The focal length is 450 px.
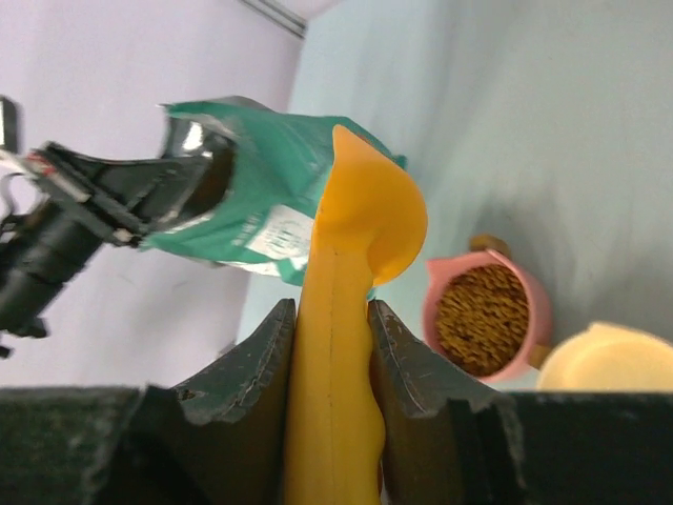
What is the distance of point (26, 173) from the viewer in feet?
1.08

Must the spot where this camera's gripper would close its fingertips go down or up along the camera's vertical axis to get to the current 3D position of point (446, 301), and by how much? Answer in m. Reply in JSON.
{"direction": "down", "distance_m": 0.034}

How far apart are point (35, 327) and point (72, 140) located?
49.5 centimetres

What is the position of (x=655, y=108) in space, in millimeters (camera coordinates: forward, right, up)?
(401, 285, 128)

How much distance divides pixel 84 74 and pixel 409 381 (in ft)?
2.89

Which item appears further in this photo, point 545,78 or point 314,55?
point 314,55

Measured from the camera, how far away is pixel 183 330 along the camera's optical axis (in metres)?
0.91

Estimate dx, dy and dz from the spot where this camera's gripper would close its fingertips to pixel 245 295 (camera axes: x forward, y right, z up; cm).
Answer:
(82.4, -19.5, -7.4)

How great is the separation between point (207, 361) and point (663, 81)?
866 millimetres

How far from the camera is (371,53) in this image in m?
0.76

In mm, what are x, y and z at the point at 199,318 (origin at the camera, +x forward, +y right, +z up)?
(922, -281, -135)

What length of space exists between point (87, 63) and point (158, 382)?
594 millimetres

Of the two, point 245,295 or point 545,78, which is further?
point 245,295

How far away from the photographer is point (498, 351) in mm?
425

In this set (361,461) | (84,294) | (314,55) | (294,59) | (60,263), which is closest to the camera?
(361,461)

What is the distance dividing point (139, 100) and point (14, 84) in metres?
0.19

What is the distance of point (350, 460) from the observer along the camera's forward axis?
0.09 meters

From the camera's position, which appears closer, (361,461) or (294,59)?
(361,461)

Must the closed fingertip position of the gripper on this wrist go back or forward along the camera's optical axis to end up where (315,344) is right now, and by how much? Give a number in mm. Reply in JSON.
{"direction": "back", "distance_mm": 38}

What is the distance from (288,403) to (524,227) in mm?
436

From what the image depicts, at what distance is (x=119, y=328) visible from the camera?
0.83 meters

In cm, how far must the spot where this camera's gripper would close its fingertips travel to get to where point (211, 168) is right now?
22.6

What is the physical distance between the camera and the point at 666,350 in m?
0.32

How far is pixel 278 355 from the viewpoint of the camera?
3.71 inches

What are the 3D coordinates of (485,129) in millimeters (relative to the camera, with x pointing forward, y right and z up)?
(544, 179, 147)

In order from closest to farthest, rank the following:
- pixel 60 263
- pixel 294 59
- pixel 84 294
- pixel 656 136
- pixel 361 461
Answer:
pixel 361 461 < pixel 60 263 < pixel 656 136 < pixel 84 294 < pixel 294 59

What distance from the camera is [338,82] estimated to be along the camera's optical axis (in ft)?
2.70
